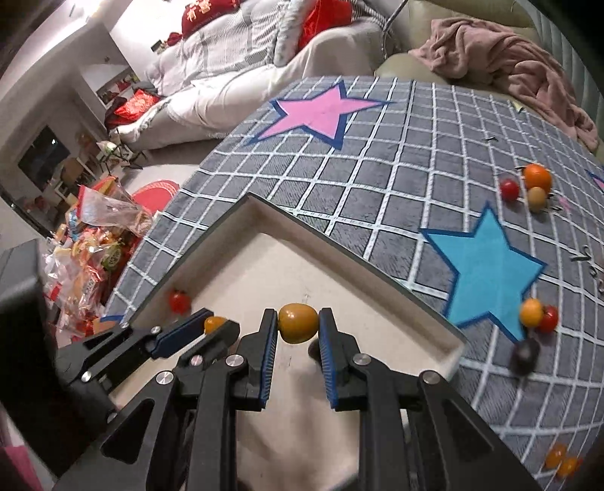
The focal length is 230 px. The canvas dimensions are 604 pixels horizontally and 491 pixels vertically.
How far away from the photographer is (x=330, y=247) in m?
0.159

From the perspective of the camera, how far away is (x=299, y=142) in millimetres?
282

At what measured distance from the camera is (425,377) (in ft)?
0.211

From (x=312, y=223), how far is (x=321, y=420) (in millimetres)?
162

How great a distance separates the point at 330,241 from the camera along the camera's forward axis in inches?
6.19

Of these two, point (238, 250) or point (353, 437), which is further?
point (238, 250)

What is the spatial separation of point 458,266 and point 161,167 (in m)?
2.285

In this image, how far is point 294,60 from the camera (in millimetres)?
653

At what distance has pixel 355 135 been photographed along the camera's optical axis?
0.848 feet

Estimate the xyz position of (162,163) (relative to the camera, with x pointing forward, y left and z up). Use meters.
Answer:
(1.783, 1.247, 0.881)

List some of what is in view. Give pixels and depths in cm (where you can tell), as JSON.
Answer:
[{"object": "blue star", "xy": [487, 268], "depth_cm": 13.8}, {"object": "grey grid cloth", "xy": [378, 196], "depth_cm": 20.2}, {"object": "larger yellow fruit", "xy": [298, 323], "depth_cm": 11.2}, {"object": "dark round fruit", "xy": [525, 355]}]

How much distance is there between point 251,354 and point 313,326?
40mm

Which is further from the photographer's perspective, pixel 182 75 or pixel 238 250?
pixel 182 75

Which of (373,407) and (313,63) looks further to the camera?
(313,63)

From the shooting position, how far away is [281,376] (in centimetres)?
14.8

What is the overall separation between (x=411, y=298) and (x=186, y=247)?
0.233 metres

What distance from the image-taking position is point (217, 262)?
0.214 metres

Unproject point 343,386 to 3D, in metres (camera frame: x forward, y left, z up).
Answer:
(0.070, -0.016, -0.044)
